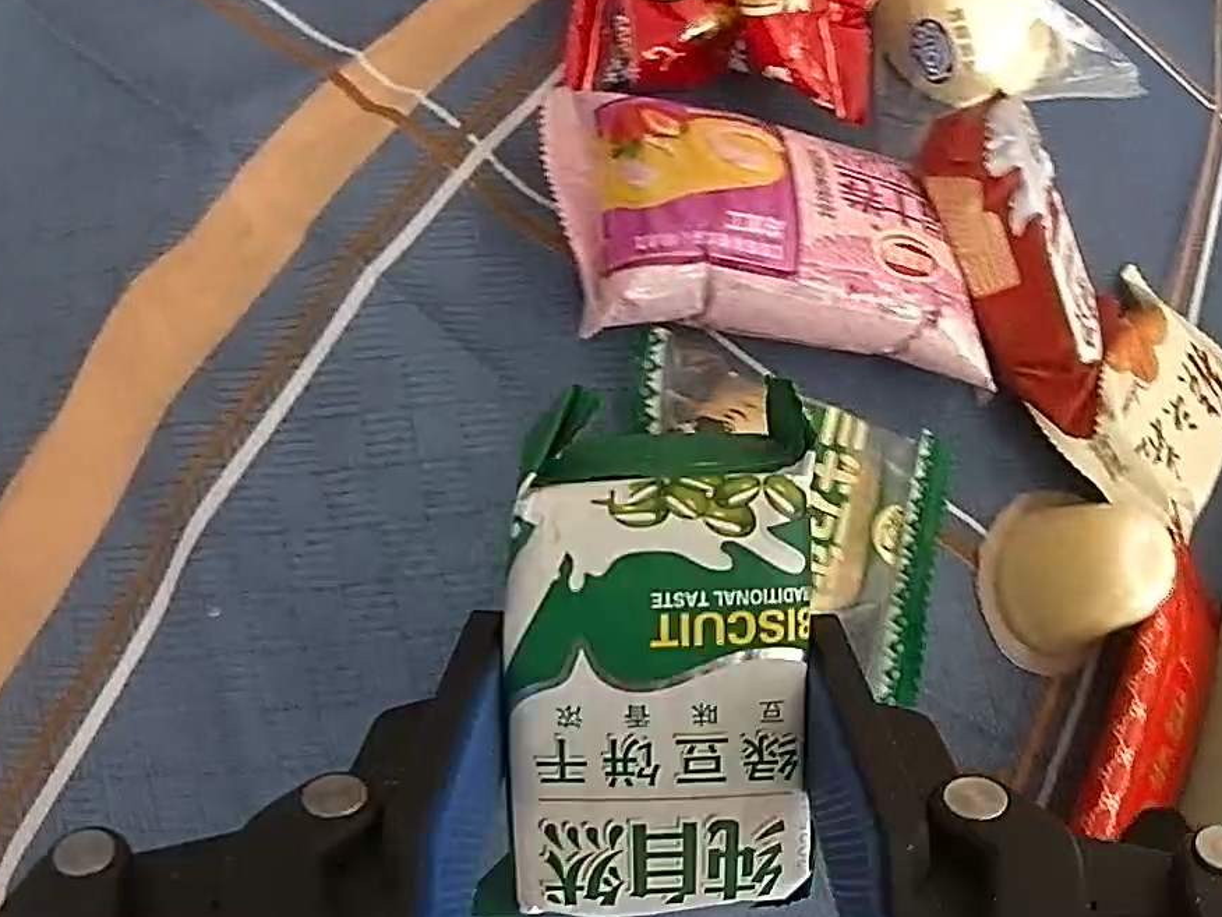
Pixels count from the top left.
**Question:** How much jaw opening does the green biscuit packet at (663,582) require?
**Answer:** about 3.9 centimeters

